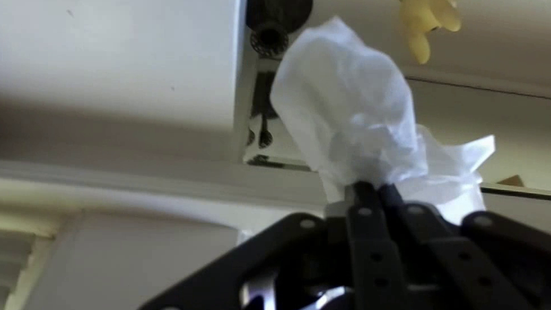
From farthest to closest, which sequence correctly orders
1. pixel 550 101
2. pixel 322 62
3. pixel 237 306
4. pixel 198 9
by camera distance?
1. pixel 550 101
2. pixel 198 9
3. pixel 322 62
4. pixel 237 306

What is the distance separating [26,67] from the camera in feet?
1.116

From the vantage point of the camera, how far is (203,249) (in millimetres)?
348

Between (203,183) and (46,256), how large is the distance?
14.3cm

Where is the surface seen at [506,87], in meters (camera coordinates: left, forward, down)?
(-0.334, 0.583, -0.098)

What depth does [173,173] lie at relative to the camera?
1.245 ft

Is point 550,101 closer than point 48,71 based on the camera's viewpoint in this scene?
No

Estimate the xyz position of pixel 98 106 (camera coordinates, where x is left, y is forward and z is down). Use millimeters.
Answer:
(154, 368, -43)

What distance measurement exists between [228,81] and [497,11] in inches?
14.82

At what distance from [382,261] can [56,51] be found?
12.57 inches

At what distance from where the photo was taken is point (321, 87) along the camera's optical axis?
14.7 centimetres

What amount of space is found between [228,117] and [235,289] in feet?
0.929

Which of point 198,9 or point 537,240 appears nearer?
point 537,240

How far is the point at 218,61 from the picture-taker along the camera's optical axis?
1.062ft

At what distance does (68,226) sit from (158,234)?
7.5 cm

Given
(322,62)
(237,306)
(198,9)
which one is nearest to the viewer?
(237,306)

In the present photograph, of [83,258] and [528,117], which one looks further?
[528,117]

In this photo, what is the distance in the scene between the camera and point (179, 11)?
293 mm

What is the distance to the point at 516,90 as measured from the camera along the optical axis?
58.5 centimetres

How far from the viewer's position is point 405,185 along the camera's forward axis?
0.496 feet

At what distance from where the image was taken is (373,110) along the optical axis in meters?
0.144

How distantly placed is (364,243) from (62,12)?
291 millimetres

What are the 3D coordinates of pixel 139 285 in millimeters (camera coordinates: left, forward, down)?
(103, 323, 99)
